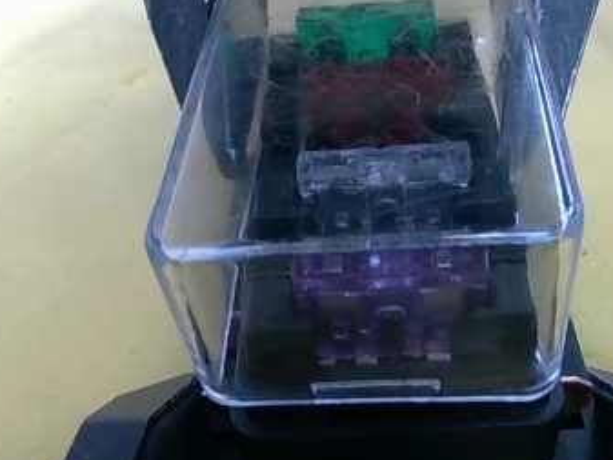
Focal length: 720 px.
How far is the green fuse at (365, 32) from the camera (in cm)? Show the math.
Real size ≈ 1.9 cm
Edge pixels: (299, 38), (433, 27)
Size in pixels = √((433 − 299)² + (38 − 27)²) = 134 px
Depth = focal length × real size / size in pixels = 720 × 1.9 / 134 = 10.2 cm
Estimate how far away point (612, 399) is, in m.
0.082
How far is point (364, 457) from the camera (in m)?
0.079
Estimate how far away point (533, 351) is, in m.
0.078
